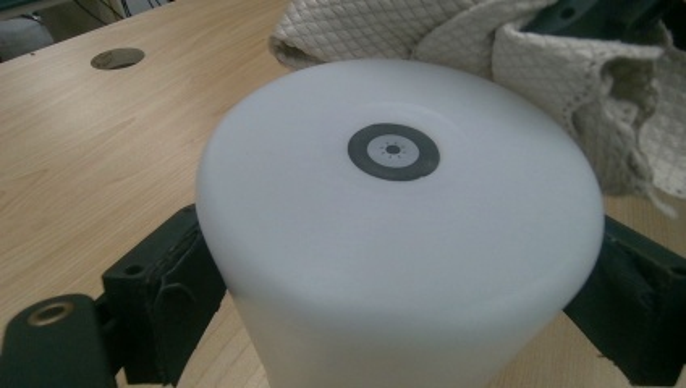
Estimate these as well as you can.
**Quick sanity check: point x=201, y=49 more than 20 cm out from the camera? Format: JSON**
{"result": true}

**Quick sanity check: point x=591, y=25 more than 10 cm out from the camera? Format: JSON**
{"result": false}

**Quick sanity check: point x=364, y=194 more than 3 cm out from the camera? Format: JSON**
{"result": true}

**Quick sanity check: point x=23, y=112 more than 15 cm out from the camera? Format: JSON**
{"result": true}

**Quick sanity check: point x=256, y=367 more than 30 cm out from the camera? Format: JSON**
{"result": false}

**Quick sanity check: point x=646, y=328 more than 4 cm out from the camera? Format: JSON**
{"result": true}

